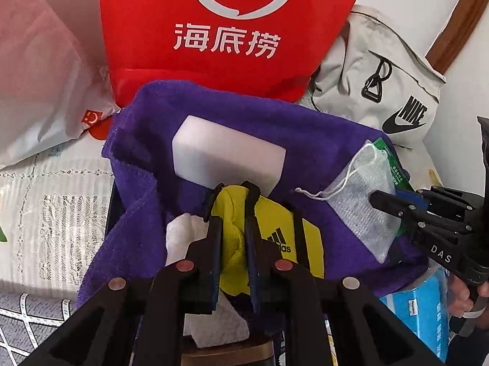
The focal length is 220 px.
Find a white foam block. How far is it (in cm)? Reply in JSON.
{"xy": [229, 151], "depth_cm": 15.3}
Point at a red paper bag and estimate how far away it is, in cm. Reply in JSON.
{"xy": [236, 8], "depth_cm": 14.6}
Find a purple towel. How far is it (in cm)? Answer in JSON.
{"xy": [308, 141], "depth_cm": 25.2}
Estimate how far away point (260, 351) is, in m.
0.086
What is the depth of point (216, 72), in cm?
20.3
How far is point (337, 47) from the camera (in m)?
0.235
